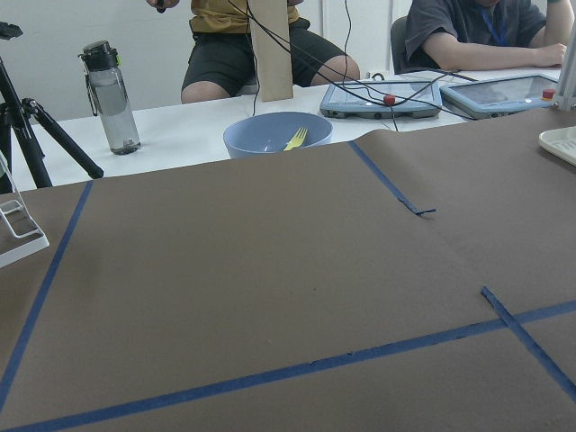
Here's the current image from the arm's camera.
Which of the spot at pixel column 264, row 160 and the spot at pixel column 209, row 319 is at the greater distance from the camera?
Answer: the spot at pixel column 264, row 160
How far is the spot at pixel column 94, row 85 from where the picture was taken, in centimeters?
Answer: approximately 85.4 centimetres
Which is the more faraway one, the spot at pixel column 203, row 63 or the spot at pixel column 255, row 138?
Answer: the spot at pixel column 203, row 63
